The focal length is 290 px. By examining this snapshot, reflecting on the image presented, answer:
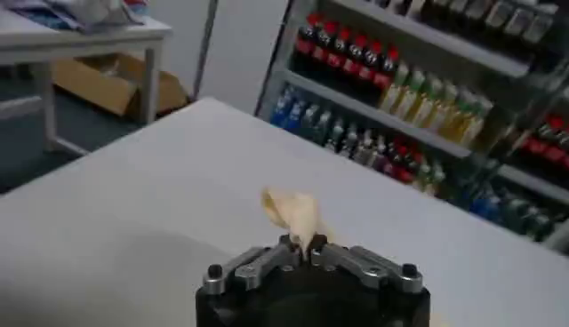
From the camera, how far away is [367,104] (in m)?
1.257

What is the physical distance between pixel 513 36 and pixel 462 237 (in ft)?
3.337

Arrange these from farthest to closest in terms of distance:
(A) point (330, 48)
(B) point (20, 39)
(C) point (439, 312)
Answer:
(A) point (330, 48) → (B) point (20, 39) → (C) point (439, 312)

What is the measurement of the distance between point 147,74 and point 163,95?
3.041 ft

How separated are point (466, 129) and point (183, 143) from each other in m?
1.210

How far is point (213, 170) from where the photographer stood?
409mm

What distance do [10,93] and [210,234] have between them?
2.146m

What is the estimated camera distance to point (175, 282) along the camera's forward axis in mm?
256

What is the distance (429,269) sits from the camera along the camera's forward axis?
1.298ft

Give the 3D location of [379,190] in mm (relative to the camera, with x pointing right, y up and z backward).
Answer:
(169, -42, -530)

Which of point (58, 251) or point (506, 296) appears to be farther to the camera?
point (506, 296)

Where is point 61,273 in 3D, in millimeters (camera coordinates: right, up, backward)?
(-176, -83, -229)

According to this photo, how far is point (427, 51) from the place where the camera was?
1.408 m

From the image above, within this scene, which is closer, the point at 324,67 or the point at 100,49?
the point at 100,49

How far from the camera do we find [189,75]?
2.094 m

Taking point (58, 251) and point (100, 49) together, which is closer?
point (58, 251)

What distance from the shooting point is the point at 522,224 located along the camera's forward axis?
1319mm

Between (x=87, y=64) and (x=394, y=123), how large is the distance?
1.963 metres

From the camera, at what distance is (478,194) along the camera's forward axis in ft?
4.426

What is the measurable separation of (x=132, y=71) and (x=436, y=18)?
1917mm

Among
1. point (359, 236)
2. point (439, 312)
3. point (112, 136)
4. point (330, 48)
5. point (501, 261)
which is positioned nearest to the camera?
point (439, 312)

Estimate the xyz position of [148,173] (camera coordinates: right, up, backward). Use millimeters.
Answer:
(-166, -8, -356)

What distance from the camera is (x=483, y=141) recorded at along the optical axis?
1201 mm
